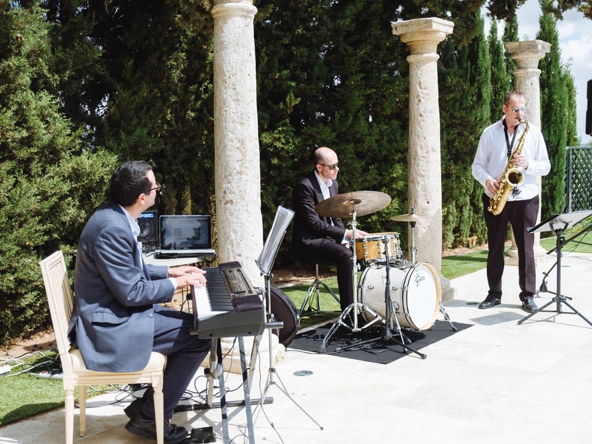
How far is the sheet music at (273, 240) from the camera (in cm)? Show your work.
Endpoints: (287, 208), (260, 272)
True size: about 40.6 cm
Apparent size = sqrt((287 - 260)^2 + (272 - 208)^2) = 69 px
Focal length: about 670 px
Depth = focal length * true size / apparent size = 670 * 40.6 / 69 = 394.2 cm
